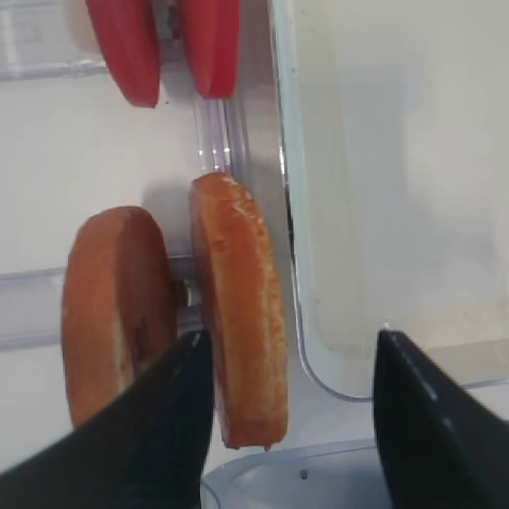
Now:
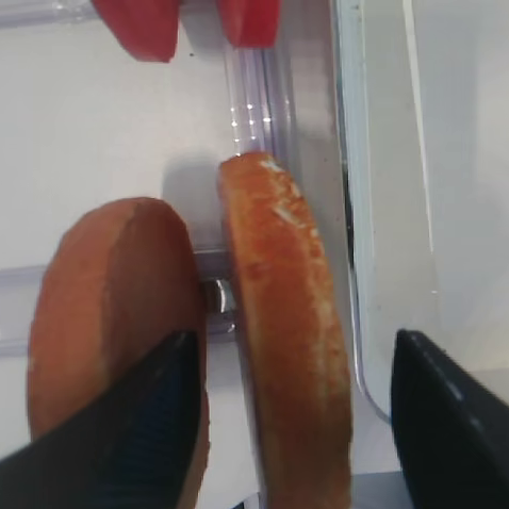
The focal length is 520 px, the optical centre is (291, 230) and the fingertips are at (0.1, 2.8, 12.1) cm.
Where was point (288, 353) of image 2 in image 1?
[243, 297]
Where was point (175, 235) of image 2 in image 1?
[155, 238]
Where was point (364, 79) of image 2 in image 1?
[301, 122]
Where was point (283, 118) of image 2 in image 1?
[240, 152]
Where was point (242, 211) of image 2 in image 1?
[210, 208]
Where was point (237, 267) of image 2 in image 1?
[207, 243]
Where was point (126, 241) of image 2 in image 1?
[126, 232]
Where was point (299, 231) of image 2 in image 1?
[250, 220]
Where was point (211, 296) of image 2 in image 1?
[180, 293]
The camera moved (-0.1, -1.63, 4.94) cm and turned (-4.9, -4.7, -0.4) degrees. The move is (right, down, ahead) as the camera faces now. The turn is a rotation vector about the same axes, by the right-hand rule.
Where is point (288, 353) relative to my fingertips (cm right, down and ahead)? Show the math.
Match in image 1: (243, 297)
Lens distortion: small
Without the rotation = (243, 297) rotated by (4.9, 4.7, 0.4) degrees = (286, 252)
Shift in y = 252 - 353 = -101 px
Pixels from centre = 252 - 230 = 22 px
Depth = (focal length × move down - pixels from centre × move ahead) / shift = (520 × (-1.63) - 22 × 4.94) / (-101) = (-847.6 - 108.68) / (-101) = -956.28 / (-101) = 9.5 cm
Right of the camera = (x - centre x) × depth / focal length = (288 - 291) × 9.5 / 520 = -0.1 cm
Down from the camera = (y - centre y) × depth / focal length = (353 - 230) × 9.5 / 520 = 2.2 cm
From the fingertips = (right, down, depth) - fingertips = (-0.1, 2.2, 9.5) - (0.1, 2.8, 12.1) = (-0.2, -0.6, -2.6) cm
Would closing now pinch that exact spot? maybe
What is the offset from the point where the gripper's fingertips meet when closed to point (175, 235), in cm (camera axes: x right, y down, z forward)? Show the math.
Match in image 1: (155, 238)
Lens distortion: small
Without the rotation = (155, 238) rotated by (4.9, 4.7, 0.4) degrees = (200, 193)
Shift in y = 193 - 235 = -42 px
Pixels from centre = 193 - 230 = -37 px
Depth = (focal length × move down - pixels from centre × move ahead) / shift = (520 × (-1.63) - (-37) × 4.94) / (-42) = (-847.6 - (-182.78)) / (-42) = -664.82 / (-42) = 15.8 cm
Right of the camera = (x - centre x) × depth / focal length = (175 - 291) × 15.8 / 520 = -3.5 cm
Down from the camera = (y - centre y) × depth / focal length = (235 - 230) × 15.8 / 520 = 0.2 cm
From the fingertips = (right, down, depth) - fingertips = (-3.5, 0.2, 15.8) - (0.1, 2.8, 12.1) = (-3.6, -2.6, 3.7) cm
Would closing now pinch that exact spot? no
